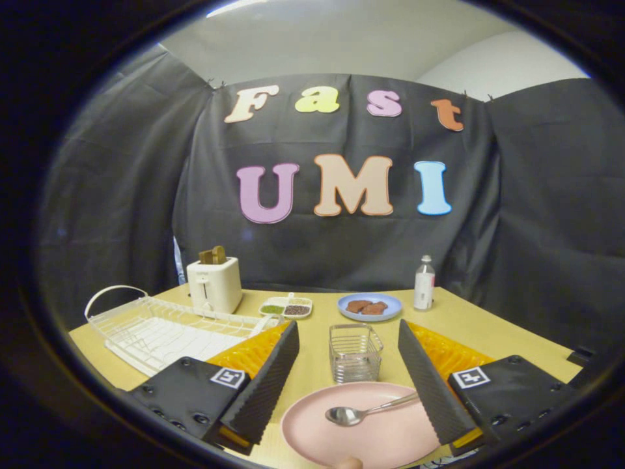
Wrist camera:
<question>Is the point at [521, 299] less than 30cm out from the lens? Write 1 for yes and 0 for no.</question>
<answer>0</answer>
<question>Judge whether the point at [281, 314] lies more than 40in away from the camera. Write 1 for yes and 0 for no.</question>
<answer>0</answer>
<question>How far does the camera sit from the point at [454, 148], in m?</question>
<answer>It's about 0.874m away.</answer>
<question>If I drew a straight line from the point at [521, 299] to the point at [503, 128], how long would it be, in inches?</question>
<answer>I get 44.5in.</answer>
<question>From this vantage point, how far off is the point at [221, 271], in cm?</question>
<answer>Roughly 54.5cm.</answer>
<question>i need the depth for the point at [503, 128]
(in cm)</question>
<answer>Close to 70.9cm.</answer>
